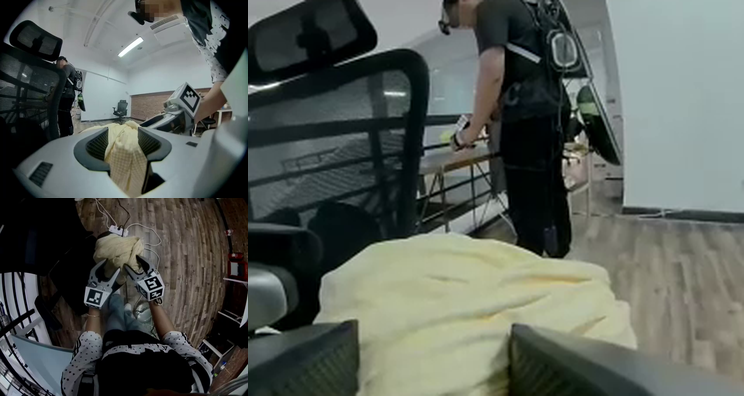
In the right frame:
The camera is separated from the spot at pixel (503, 33) by 1.06 m.
Measured from the camera, the spot at pixel (614, 109) is 3.63 m away.
The z-distance from the camera to the person seen at (512, 115) is 1.21 m.
Of the spot at pixel (303, 211) and the spot at pixel (249, 7), the one farther from the camera is the spot at pixel (249, 7).
The camera sees the spot at pixel (636, 215) at a depth of 2.52 m.
